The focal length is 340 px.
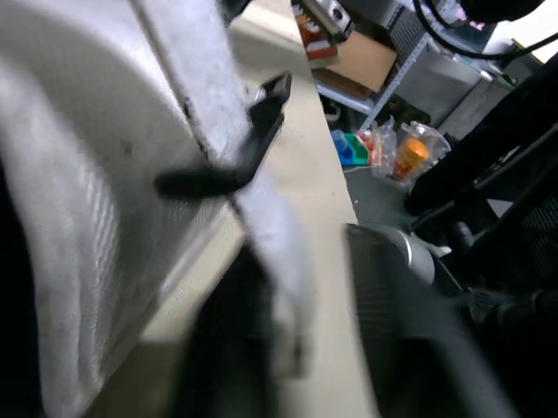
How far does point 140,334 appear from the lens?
86mm

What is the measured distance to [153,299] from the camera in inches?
3.24

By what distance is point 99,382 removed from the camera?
0.228 ft

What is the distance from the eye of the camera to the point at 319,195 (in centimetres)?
17.7

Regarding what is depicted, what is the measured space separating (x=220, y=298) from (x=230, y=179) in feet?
0.073

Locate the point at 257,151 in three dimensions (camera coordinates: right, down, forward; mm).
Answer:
(-4, -10, 64)

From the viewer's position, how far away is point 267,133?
0.069m

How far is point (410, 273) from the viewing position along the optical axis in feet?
0.244

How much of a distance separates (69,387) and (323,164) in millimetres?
163

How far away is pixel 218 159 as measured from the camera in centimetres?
5.9

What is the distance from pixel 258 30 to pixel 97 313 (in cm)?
30.3

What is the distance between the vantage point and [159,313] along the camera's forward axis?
9.1 cm

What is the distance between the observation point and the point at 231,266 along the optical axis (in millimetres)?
69

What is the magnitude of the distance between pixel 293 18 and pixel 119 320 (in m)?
0.378

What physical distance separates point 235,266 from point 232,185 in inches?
0.71

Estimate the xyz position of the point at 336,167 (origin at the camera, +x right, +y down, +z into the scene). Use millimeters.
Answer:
(34, -24, 204)

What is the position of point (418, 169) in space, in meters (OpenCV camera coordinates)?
(0.559, -0.157, 1.376)
